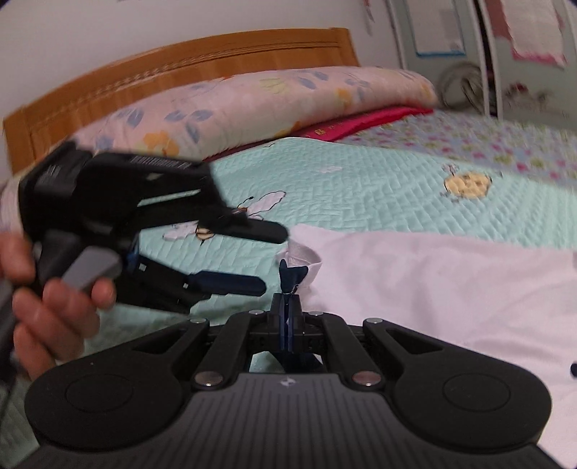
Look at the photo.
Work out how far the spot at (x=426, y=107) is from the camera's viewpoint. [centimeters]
103.9 centimeters
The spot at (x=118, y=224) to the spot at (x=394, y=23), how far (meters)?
2.431 meters
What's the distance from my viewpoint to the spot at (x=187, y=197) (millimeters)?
152 millimeters
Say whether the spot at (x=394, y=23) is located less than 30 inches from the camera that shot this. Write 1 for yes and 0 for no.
0
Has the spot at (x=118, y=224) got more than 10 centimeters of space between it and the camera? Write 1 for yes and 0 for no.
1
